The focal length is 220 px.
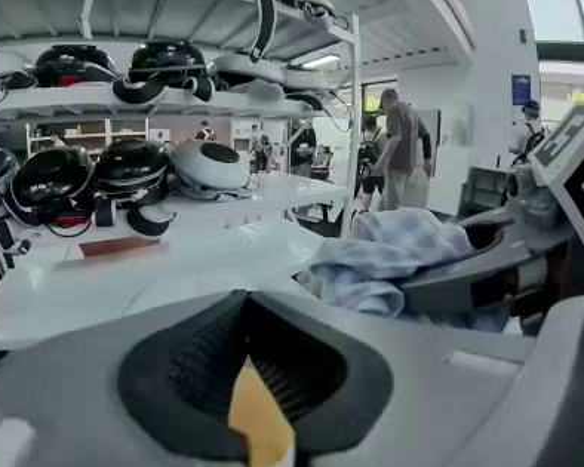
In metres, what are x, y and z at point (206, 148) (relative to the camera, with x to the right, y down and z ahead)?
(-0.337, -0.335, 0.806)

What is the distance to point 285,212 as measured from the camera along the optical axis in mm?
1745

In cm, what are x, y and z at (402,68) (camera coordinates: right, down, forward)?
(206.6, -269.1, 315.8)

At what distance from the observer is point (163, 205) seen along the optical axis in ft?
2.415

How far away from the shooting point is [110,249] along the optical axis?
1.041m

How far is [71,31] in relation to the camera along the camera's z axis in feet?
1.438

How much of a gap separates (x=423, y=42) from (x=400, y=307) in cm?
411.5

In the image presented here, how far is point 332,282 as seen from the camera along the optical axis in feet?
0.564

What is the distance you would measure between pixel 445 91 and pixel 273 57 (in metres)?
3.232

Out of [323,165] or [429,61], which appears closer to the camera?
[429,61]

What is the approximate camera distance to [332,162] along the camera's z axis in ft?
15.728

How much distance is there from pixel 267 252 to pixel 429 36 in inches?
142.79

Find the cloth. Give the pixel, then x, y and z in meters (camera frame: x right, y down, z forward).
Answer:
(387,254), at (0.067, 0.016, 0.161)

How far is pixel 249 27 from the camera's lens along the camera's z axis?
76.0 cm

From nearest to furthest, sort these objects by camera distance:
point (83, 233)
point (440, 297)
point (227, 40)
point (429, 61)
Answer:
point (440, 297)
point (83, 233)
point (227, 40)
point (429, 61)

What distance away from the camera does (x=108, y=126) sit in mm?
3264

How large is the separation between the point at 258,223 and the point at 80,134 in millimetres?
4589

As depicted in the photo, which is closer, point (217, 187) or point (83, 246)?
point (217, 187)
